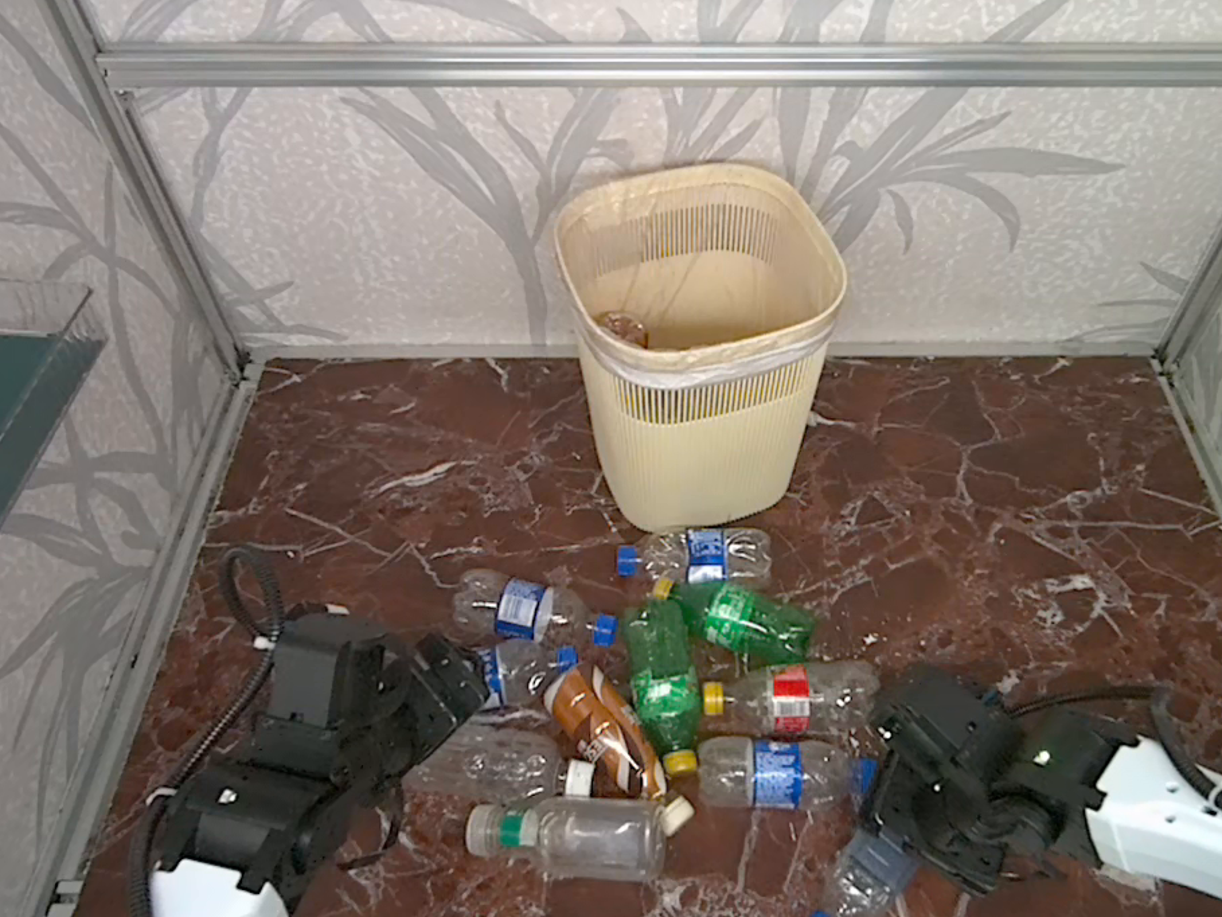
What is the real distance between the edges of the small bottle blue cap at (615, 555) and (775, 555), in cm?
16.5
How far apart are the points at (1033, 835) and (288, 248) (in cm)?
99.1
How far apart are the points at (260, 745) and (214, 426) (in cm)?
74.7
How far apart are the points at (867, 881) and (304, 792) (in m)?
0.464
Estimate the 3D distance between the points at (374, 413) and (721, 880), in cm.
66.2
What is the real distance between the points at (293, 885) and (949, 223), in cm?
95.1
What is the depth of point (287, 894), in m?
0.537
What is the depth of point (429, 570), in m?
1.040
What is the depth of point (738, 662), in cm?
97.2
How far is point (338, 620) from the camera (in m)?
0.640
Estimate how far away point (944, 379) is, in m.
1.221
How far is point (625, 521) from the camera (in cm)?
107.8
